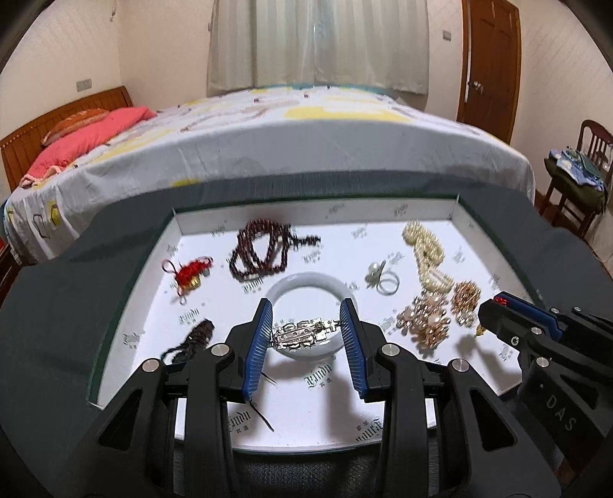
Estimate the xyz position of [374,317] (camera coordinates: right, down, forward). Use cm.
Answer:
(4.9, 5.1, 16.2)

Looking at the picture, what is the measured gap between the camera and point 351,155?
0.386 metres

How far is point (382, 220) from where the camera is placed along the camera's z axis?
0.248m

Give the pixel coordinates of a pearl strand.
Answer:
(425, 253)

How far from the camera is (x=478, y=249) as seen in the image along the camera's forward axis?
0.201 meters

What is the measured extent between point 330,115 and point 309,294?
357mm

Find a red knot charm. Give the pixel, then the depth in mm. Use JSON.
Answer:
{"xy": [188, 272], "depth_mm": 181}

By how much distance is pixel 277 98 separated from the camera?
31.70 inches

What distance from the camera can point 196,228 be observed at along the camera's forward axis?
0.238 metres

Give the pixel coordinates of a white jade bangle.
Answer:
(307, 284)

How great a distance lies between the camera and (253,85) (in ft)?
4.569

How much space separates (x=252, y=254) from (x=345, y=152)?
27.2 cm

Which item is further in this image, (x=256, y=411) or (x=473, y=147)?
(x=473, y=147)

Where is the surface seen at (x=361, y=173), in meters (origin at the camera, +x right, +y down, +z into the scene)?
(0.091, -0.123, 0.371)

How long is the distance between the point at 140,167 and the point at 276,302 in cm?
44.5

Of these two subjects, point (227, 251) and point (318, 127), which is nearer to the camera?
point (227, 251)

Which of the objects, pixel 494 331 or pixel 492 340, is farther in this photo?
pixel 492 340

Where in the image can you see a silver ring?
[383,278]

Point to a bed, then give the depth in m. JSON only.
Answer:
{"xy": [291, 130], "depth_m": 0.373}

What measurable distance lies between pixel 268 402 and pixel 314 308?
3.02 inches

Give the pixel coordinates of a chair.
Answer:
[596,148]

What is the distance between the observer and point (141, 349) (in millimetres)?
137

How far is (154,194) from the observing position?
0.366m
